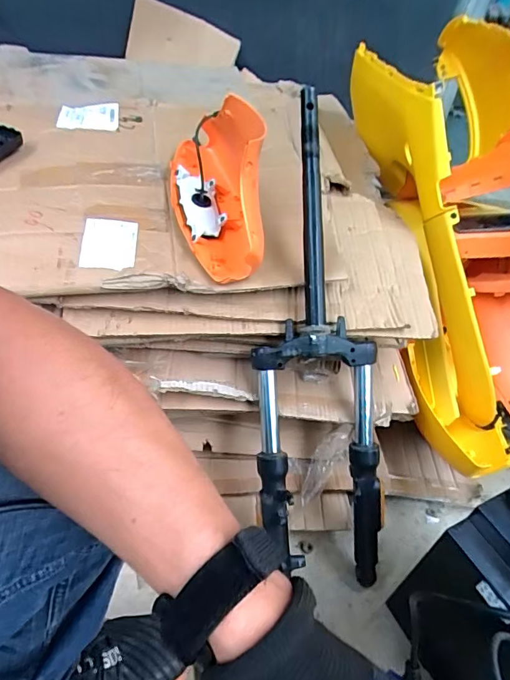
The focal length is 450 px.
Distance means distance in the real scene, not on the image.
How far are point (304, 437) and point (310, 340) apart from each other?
225 millimetres

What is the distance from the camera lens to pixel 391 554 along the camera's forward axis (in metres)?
0.716

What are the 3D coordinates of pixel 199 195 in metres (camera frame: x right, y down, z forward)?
(-0.079, -0.208, 0.643)

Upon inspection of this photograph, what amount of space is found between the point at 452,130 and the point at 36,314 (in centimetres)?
176.2

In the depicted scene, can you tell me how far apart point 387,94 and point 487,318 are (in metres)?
0.476

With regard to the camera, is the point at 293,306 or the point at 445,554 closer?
the point at 445,554

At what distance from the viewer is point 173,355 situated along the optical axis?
2.167ft

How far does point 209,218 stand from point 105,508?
501 millimetres

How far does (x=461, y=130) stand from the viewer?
159.1 cm

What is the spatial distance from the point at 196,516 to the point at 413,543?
2.177ft

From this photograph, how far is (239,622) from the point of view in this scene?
0.180m

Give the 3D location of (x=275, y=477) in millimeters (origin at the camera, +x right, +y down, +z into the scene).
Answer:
(29, 191, 619)

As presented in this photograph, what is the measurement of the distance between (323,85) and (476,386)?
138.3 cm

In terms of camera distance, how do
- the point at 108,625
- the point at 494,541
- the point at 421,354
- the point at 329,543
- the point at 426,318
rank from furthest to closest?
1. the point at 421,354
2. the point at 329,543
3. the point at 426,318
4. the point at 108,625
5. the point at 494,541

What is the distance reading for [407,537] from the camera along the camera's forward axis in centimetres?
74.7

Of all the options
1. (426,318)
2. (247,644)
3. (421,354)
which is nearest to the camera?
(247,644)

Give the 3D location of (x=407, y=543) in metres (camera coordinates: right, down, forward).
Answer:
(0.254, 0.339, 0.742)

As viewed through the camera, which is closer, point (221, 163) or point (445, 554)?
point (445, 554)

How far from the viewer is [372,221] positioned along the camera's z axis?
0.743 m

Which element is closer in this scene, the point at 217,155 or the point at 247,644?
the point at 247,644

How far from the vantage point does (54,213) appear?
600 mm

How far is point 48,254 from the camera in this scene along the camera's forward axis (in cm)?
56.7

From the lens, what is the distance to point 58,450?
0.212 meters
